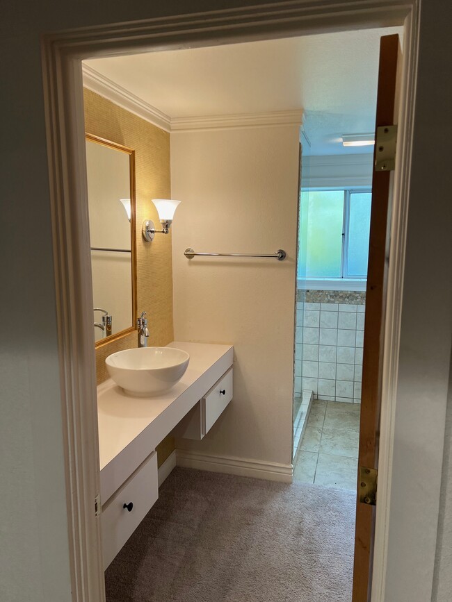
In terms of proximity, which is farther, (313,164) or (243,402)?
(313,164)

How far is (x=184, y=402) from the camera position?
6.97 feet

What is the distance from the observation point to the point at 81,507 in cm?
106

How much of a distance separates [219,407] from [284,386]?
0.47 m

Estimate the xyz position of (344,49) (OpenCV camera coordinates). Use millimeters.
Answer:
(455, -965, 1704)

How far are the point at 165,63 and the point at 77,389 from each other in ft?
4.68

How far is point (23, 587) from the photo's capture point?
111cm

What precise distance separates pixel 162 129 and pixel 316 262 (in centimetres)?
224

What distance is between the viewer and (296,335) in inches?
114

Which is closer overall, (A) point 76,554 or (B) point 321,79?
(A) point 76,554

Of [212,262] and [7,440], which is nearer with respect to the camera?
[7,440]

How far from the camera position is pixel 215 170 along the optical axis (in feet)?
9.12

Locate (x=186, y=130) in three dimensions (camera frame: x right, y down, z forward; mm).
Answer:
(-250, -1066, 2781)

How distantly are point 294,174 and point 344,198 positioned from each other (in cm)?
175

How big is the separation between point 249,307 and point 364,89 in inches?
54.1

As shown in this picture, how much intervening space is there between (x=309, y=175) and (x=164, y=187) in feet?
5.79

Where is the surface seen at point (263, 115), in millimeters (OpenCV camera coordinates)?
(223, -1092, 2613)

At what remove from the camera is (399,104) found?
0.84 metres

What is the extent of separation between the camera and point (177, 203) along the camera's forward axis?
251 cm

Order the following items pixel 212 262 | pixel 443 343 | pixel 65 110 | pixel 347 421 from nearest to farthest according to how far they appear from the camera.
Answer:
pixel 443 343
pixel 65 110
pixel 212 262
pixel 347 421

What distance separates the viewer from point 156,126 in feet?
8.63

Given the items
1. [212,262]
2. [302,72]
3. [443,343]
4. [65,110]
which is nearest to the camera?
[443,343]

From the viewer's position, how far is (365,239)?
14.1ft
